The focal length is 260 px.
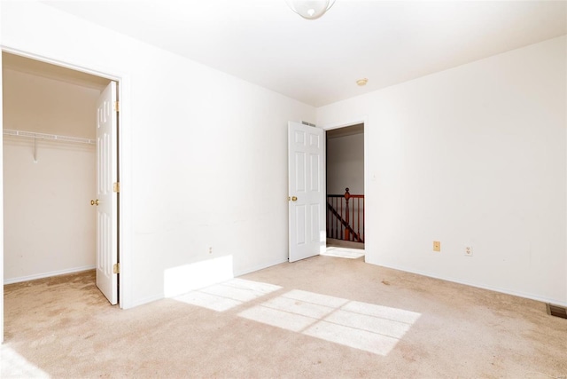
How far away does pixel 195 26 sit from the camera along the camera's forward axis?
2.27 m

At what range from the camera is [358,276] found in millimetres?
3240

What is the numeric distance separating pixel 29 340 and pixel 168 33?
262 centimetres

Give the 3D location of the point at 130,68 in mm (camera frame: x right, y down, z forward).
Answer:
(-1404, -1107, 2426)

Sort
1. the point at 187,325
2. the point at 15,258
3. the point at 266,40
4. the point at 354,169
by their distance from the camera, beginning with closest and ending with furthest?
the point at 187,325 < the point at 266,40 < the point at 15,258 < the point at 354,169

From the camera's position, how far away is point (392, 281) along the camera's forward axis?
3.05 meters

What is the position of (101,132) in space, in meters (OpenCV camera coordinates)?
(-1.89, -0.59, 2.74)

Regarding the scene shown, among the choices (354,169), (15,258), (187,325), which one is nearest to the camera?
(187,325)

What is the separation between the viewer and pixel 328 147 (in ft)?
23.8

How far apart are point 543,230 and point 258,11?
325cm

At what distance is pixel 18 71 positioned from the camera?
10.1ft

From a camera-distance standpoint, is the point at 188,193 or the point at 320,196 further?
the point at 320,196

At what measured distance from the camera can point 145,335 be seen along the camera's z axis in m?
1.92

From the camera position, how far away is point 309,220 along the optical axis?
415 centimetres

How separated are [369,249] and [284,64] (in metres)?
2.73

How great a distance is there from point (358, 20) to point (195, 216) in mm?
2408

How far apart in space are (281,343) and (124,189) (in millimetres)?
1862

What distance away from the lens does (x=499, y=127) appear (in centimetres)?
275

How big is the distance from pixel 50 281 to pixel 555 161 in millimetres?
5417

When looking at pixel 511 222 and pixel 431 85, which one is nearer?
pixel 511 222

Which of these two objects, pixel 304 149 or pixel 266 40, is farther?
pixel 304 149

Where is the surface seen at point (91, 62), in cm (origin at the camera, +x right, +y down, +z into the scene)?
(-160, -106, 221)

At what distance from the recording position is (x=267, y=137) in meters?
3.68
